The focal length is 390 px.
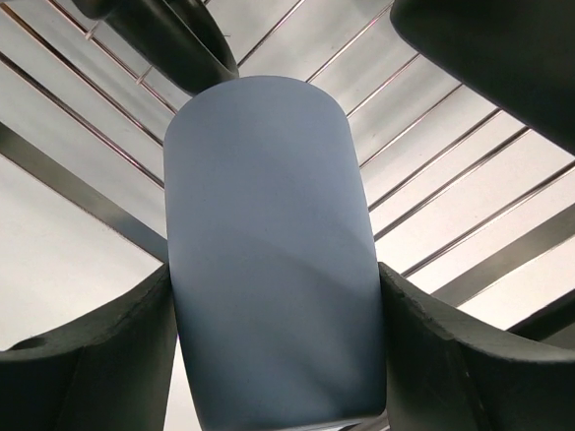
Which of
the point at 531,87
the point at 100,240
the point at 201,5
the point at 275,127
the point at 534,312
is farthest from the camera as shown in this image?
the point at 534,312

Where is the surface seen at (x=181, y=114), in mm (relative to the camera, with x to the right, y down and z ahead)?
(-36, -35, 132)

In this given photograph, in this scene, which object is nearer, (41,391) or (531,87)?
(41,391)

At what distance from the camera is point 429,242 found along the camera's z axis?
0.977 ft

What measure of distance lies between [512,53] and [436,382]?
0.122m

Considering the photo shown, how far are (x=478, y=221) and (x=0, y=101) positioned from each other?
1.060 feet

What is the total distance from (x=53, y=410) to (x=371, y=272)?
0.283 feet

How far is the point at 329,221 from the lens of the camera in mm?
112

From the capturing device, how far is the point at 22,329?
0.309 meters

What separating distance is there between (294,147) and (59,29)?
0.533ft

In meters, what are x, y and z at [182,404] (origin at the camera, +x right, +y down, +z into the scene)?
(-0.106, 0.192, 0.382)

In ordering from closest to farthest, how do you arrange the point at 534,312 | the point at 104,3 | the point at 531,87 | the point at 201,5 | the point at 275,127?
the point at 104,3, the point at 275,127, the point at 531,87, the point at 201,5, the point at 534,312

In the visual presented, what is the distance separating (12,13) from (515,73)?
20.8 cm

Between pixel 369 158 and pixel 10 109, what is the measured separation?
21.6cm

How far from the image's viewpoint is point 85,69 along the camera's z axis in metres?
0.209

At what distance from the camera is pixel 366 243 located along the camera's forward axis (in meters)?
0.120

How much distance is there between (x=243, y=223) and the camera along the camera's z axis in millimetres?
108

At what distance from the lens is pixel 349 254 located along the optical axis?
11.2 cm

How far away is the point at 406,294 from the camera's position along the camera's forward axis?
109mm

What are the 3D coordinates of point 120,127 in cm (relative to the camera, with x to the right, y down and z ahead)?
(-10.0, -5.2, 22.9)

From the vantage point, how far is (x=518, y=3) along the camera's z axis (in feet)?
0.453

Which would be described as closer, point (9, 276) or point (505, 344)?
point (505, 344)
